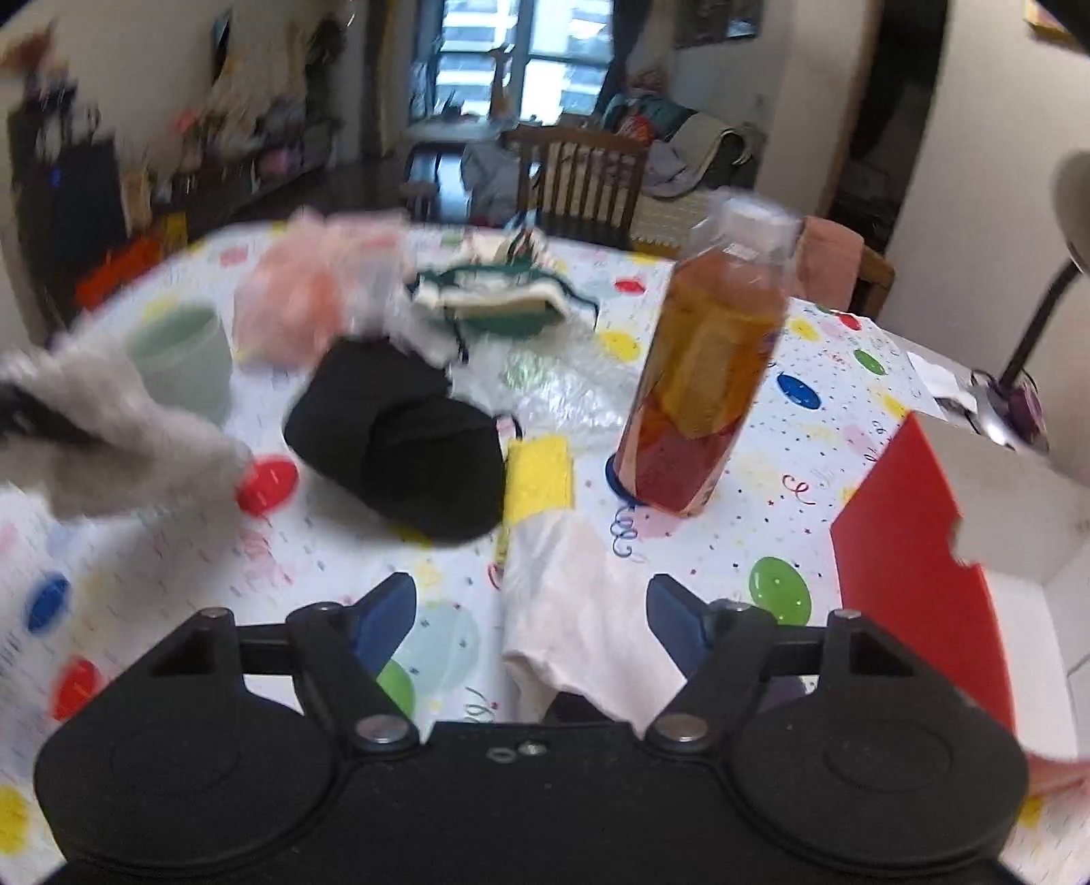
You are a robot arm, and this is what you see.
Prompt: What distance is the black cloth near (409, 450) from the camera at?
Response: approx. 24.9 centimetres

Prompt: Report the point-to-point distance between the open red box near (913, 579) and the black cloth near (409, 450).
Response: approx. 26.5 centimetres

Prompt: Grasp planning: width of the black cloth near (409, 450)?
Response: approx. 12.4 centimetres

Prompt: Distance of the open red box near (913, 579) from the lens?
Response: approx. 19.7 centimetres

